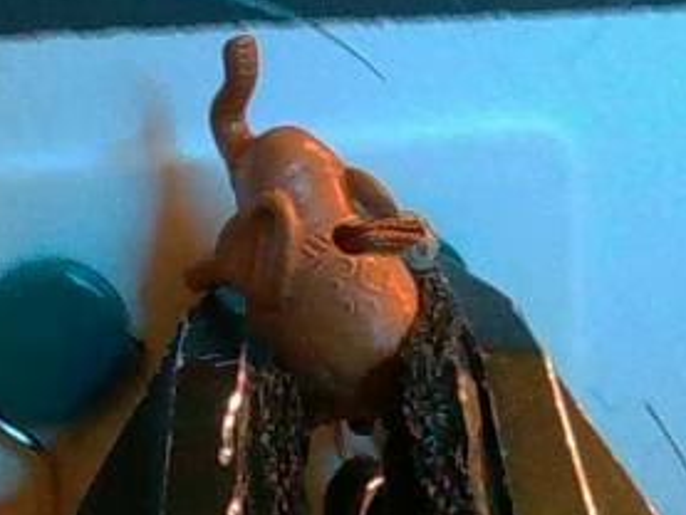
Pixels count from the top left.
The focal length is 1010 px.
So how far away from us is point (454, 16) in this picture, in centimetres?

I'd say 13.5 centimetres.

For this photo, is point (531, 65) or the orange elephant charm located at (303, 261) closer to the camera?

Looks like the orange elephant charm located at (303, 261).

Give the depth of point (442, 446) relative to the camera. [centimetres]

8.0 centimetres or so.

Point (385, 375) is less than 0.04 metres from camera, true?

Nope

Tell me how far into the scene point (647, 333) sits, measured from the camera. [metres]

0.149 metres.

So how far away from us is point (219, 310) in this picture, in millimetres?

Roughly 93 millimetres.

